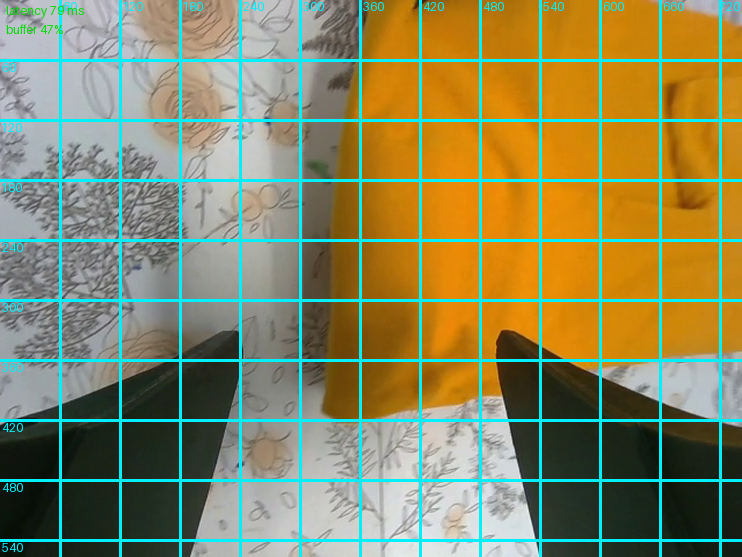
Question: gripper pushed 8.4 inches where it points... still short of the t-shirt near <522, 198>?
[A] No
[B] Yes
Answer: [A] No

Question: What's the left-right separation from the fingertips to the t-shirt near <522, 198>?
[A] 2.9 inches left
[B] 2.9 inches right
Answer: [B] 2.9 inches right

